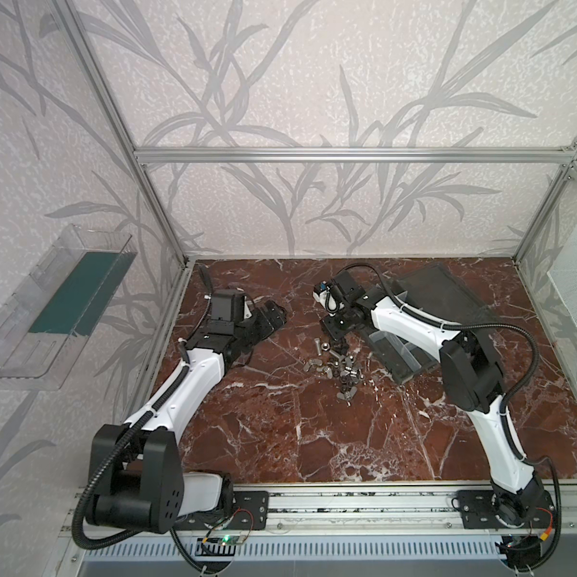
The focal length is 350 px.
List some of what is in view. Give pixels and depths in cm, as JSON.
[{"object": "aluminium front rail", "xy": [287, 511], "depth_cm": 76.6}, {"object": "aluminium frame crossbar", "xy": [162, 153], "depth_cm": 96.2}]
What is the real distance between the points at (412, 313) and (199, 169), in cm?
75.0
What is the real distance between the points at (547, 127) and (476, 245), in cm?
43.1
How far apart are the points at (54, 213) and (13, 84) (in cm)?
22.9
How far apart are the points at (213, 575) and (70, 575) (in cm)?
27.7
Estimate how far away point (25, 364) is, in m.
0.61
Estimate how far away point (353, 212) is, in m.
1.15
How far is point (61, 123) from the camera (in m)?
0.74
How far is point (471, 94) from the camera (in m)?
0.87
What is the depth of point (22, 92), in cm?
64.9
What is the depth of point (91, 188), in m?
0.83
